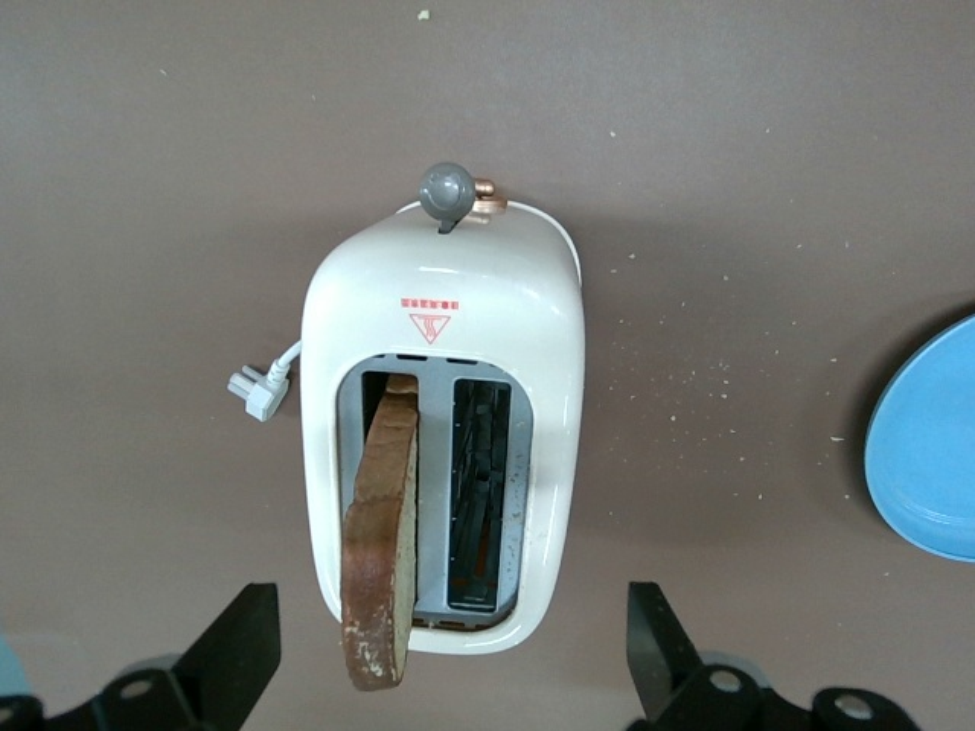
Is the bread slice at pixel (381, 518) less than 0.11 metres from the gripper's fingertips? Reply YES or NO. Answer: YES
